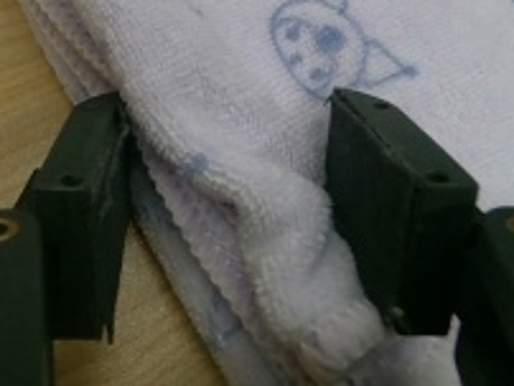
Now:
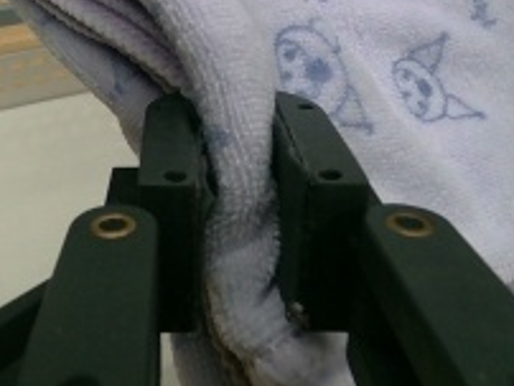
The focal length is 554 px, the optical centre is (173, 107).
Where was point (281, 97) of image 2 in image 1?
moved
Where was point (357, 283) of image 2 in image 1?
on the gripper
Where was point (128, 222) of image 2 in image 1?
on the gripper
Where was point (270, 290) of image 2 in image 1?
moved
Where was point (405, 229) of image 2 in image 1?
on the gripper
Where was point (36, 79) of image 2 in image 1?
out of view
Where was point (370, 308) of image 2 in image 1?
on the gripper
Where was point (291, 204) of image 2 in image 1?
on the gripper
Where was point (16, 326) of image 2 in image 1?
on the gripper
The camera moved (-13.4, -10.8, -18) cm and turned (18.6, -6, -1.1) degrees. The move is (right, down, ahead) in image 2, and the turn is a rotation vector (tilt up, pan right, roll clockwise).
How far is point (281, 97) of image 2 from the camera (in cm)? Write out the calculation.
Match in image 1: it moved, so can't triangulate
Estimated depth ≈ 10.3 cm
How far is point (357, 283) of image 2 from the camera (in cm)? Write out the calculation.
Match in image 1: it moves with the camera, so can't triangulate
Estimated depth ≈ 7.8 cm
